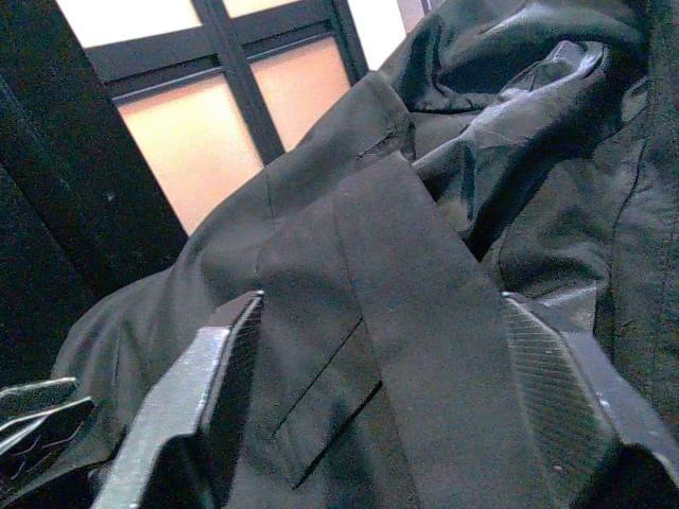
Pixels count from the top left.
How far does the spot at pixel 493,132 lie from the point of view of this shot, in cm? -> 16.7 cm
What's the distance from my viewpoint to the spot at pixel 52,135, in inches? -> 17.6 in
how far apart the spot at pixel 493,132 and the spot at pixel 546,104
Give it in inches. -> 0.9 in
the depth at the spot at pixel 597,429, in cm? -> 7.0 cm
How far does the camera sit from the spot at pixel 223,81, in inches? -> 31.4 in
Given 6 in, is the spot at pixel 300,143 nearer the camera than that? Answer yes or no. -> no
